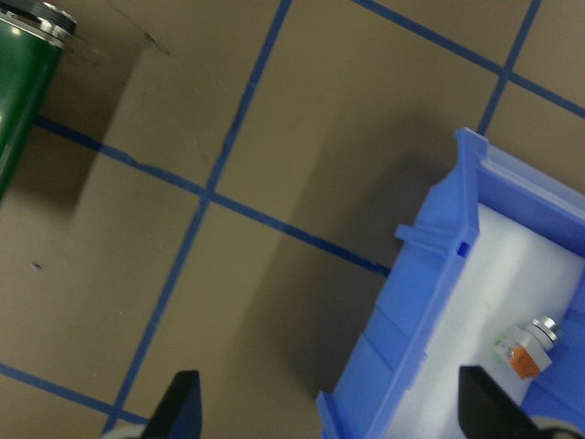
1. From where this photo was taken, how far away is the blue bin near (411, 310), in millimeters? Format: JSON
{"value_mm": 354}
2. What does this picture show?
A blue plastic bin with a small white, orange and metallic item inside sits on a tan surface with a grid of blue lines, with part of a green cylindrical object at the upper left and dark gripper parts at the bottom edge.
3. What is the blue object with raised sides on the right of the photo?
It is a plastic bin.
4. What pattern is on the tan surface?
It has a grid of dark blue lines that cross to form large squares.
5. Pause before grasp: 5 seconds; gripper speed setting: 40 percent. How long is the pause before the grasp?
The pause before the grasp is 5 seconds.
